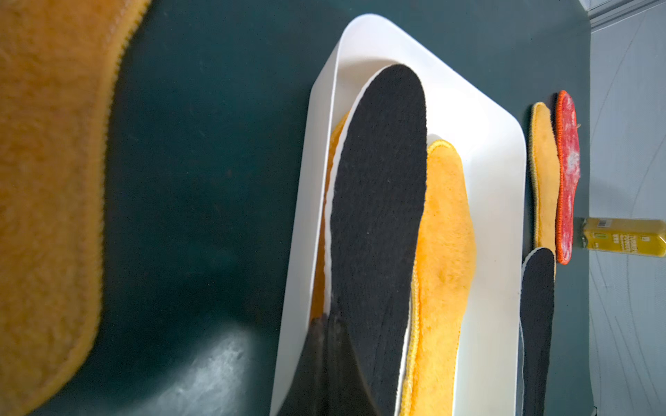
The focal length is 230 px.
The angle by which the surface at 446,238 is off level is 6 degrees.
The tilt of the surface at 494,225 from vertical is 16 degrees.
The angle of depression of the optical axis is 58 degrees.
